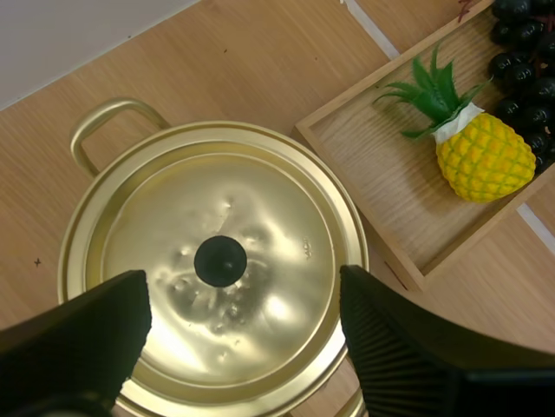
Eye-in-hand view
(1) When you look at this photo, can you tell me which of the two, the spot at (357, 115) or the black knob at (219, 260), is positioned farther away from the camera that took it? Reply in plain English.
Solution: I'd go with the spot at (357, 115).
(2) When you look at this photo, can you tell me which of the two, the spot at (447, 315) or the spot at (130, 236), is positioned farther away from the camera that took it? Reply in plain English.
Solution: I'd go with the spot at (447, 315).
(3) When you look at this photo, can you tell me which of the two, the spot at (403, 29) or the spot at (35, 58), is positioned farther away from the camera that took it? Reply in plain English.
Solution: I'd go with the spot at (403, 29).
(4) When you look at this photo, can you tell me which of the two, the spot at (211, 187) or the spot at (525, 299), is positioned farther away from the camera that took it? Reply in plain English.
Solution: I'd go with the spot at (525, 299).
